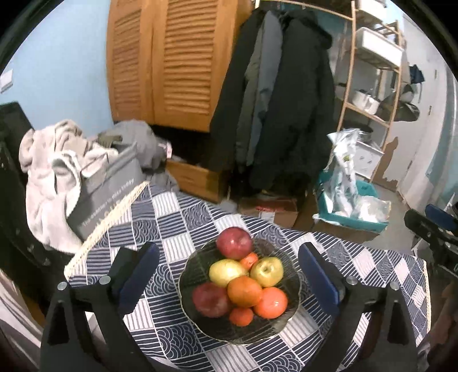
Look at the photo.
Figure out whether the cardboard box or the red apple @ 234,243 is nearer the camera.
red apple
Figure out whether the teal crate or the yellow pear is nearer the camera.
yellow pear
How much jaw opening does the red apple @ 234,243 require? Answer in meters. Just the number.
0.069
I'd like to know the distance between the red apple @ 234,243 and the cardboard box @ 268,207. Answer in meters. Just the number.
0.550
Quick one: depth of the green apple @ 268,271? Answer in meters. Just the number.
0.304
